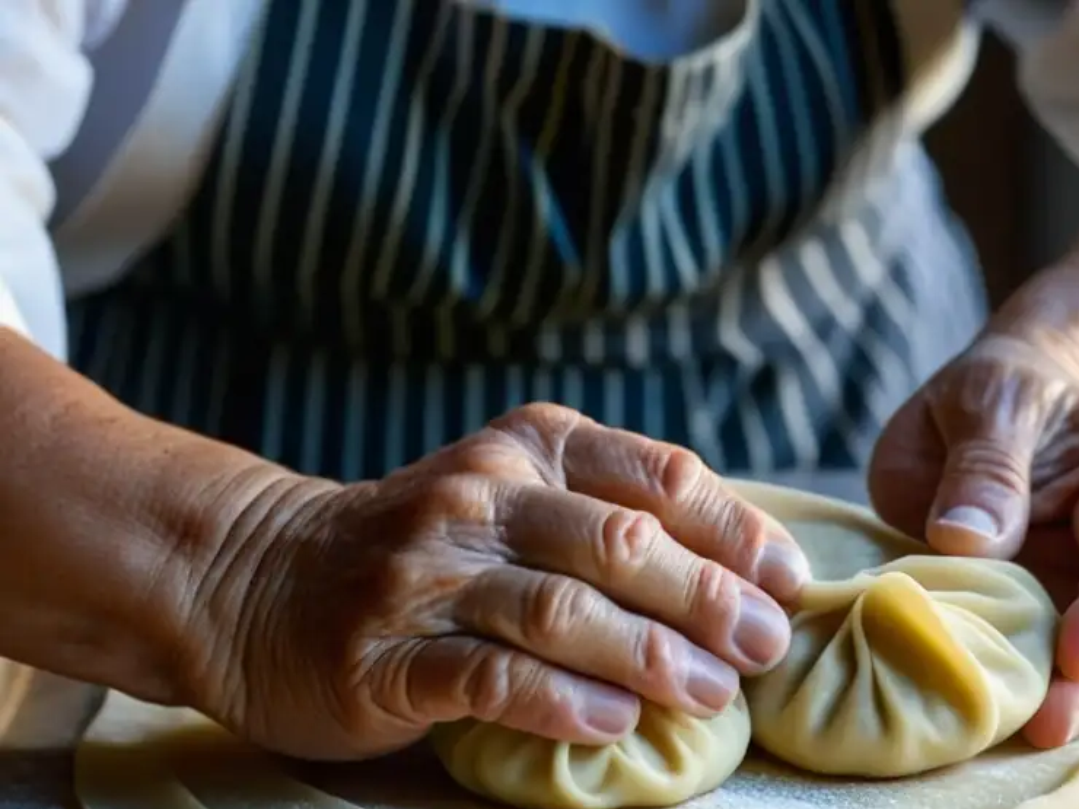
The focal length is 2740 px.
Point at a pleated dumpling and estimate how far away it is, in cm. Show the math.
Pixel: (598, 770)
Opposite edges: (451, 770), (744, 752)
Size in pixels = √((744 − 451)² + (770 − 752)²) = 294 px
True size ≈ 7.6 cm
Distance from the camera = focal length × true size ÷ size in pixels = 2740 × 7.6 ÷ 294 = 70.8 cm
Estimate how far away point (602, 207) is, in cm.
93.0
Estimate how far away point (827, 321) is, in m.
1.021
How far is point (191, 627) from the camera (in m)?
0.712
